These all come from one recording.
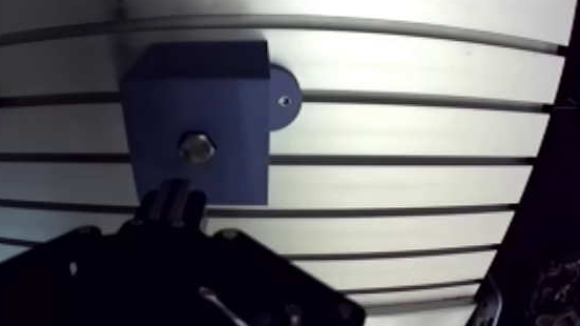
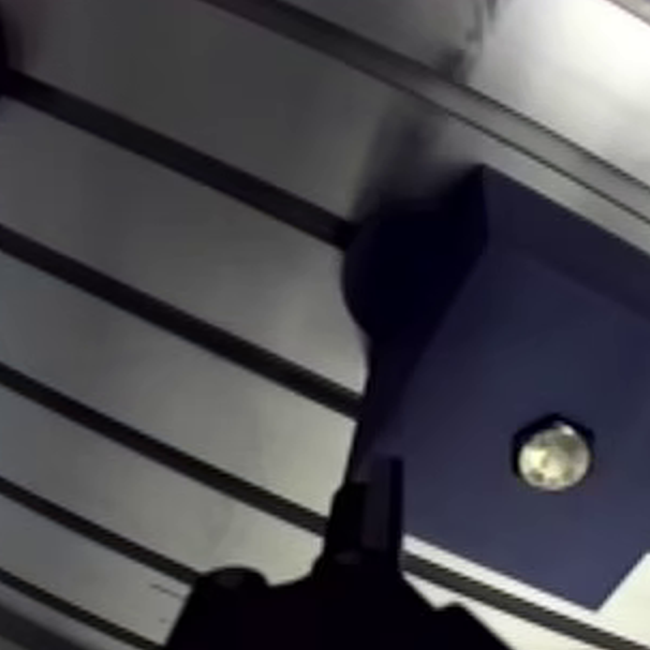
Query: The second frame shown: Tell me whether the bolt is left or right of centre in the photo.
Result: right
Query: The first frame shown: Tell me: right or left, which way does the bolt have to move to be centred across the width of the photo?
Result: right
